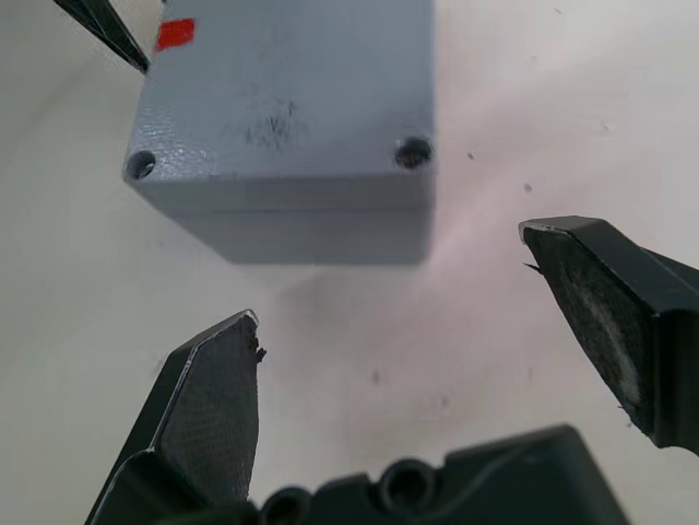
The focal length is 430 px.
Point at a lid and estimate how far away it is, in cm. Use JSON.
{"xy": [287, 94], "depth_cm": 9.3}
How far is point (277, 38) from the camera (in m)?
0.098
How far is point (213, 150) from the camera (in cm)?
9.1
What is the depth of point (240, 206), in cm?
10.3
